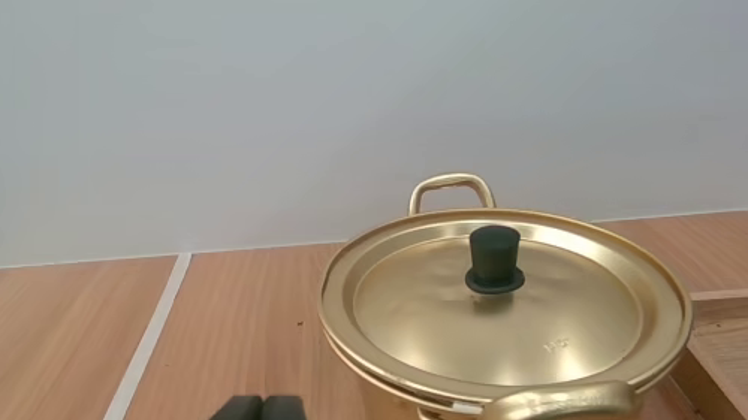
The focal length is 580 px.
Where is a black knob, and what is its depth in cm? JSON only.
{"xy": [494, 272], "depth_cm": 26.9}
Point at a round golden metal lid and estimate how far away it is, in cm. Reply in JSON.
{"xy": [597, 313], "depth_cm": 25.8}
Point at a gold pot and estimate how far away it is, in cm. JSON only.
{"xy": [504, 335], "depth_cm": 24.7}
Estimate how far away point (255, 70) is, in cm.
42.8
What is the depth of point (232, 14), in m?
0.409
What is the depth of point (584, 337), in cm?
24.5
